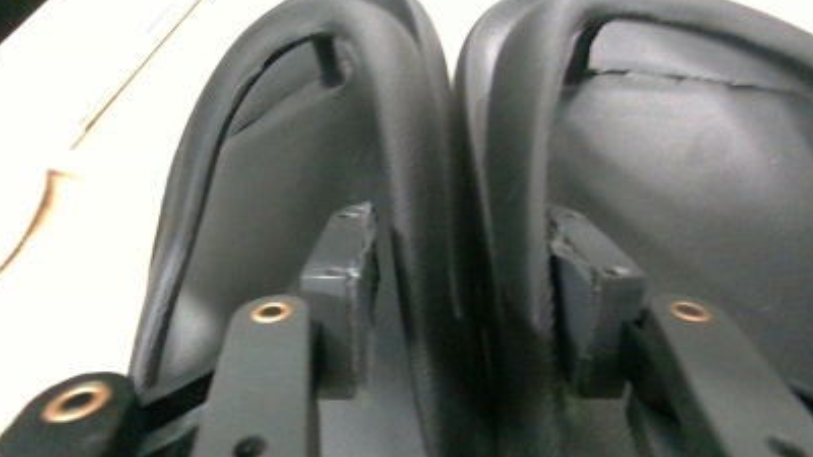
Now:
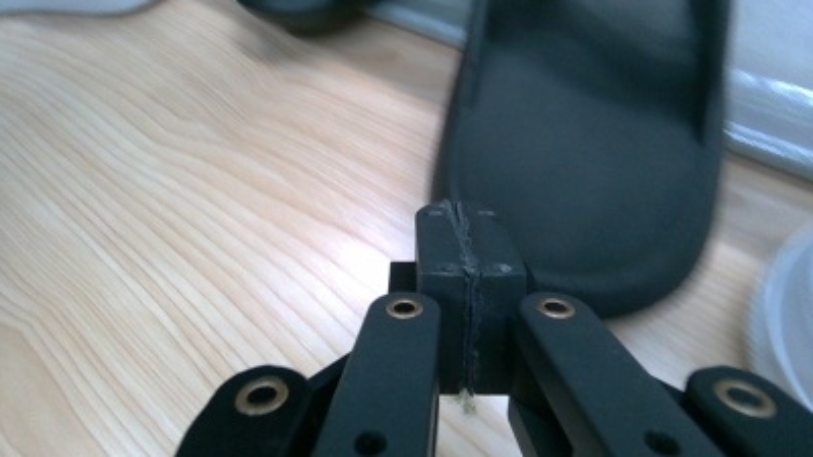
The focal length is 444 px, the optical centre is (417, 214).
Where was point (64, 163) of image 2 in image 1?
out of view
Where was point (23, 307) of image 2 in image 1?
out of view
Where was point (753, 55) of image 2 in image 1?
out of view
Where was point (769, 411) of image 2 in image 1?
on the gripper
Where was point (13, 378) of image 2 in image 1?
out of view
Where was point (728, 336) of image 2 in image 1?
out of view
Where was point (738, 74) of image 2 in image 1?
out of view
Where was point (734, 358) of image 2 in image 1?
out of view
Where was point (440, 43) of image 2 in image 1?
hidden
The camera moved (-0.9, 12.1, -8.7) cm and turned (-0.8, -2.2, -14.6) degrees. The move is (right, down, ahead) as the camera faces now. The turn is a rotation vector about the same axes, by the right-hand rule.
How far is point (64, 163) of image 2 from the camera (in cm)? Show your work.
Same point in image 1: out of view, so can't triangulate
Depth by eye ≈ 23.8 cm
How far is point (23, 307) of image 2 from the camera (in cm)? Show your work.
Same point in image 1: out of view, so can't triangulate
Depth by eye ≈ 19.3 cm
